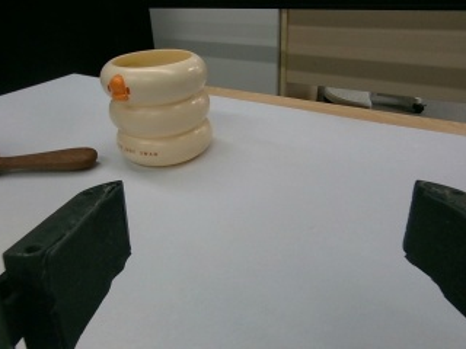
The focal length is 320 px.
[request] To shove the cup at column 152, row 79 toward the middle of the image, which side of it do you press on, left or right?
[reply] left
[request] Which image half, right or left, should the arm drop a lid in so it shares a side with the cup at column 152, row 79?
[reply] left
